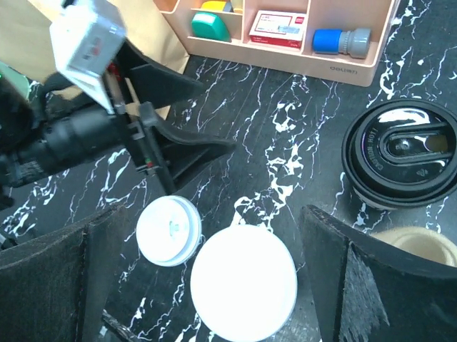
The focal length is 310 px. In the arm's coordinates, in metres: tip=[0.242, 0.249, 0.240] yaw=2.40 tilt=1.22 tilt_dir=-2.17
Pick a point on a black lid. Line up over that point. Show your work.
Black lid: pixel (408, 142)
Where the gripper would land: (265, 236)
Gap right in the image ≈ 0.113 m
Gap up in the image ≈ 0.063 m
Image right, in the arm's axes = (cos(yaw), sin(yaw)) = (cos(2.40), sin(2.40)) = (-0.737, 0.675)
Image up, in the arm's axes = (-sin(yaw), cos(yaw)) = (-0.675, -0.737)
Move = gap right · image right + gap up · image up = 0.113 · (-0.737, 0.675) + 0.063 · (-0.675, -0.737) = (-0.126, 0.030) m
Goal = tip + move = (0.242, 0.249) + (-0.126, 0.030) = (0.116, 0.279) m
Length of the move = √((-0.126)² + 0.030²) = 0.130 m
Lined up to begin with (within 0.02 m)? 0.130 ≥ 0.02, so no
